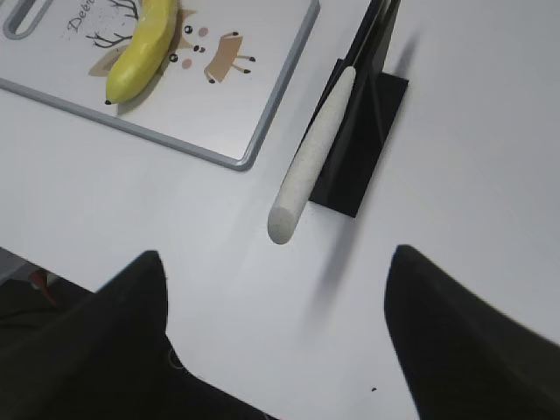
How far ahead of the fingertips, along the approach axis, is the black stand located at (372, 114)? Use inches. Number only. 10.5
If we only count the gripper's forward direction, how far is the cutting board located at (254, 132) from the fingertips? Use inches. Number only. 12.6
How should I move, left or right, to get my gripper in line with the black stand located at (372, 114)? right
Say whether the cutting board located at (254, 132) is left of the gripper. Write 1 for yes and 0 for no. 1
